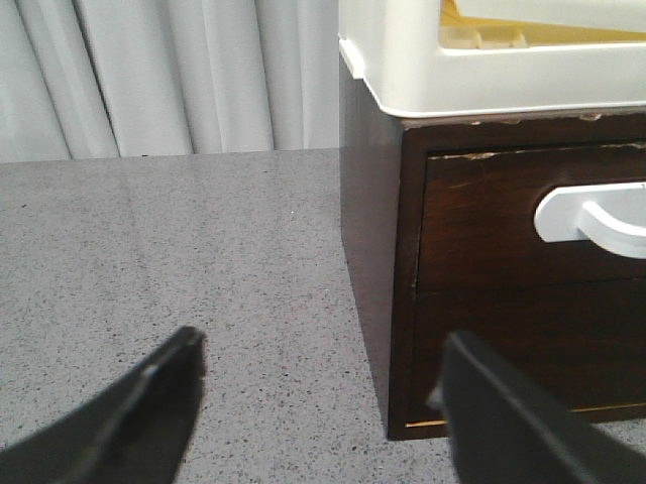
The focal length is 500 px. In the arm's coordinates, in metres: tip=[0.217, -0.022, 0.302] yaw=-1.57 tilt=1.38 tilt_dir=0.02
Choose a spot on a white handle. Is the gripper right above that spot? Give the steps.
White handle: at (596, 214)
Going straight down, the gripper lands: below the image
Gap right in the image ≈ 0.126 m
Gap up in the image ≈ 0.118 m
Image right, in the arm's axes = (cos(yaw), sin(yaw)) = (cos(-1.57), sin(-1.57)) = (0.001, -1.000)
Image up, in the arm's axes = (-sin(yaw), cos(yaw)) = (1.000, 0.001)
Move = gap right × image right + gap up × image up = 0.126 × (0.001, -1.000) + 0.118 × (1.000, 0.001) = (0.118, -0.126) m
Goal = tip + move = (0.217, -0.022) + (0.118, -0.126) = (0.335, -0.148) m
Distance to move = √(0.118² + (-0.126)²) = 0.173 m
Lined up (within 0.02 m)? 0.173 ≥ 0.02, so no
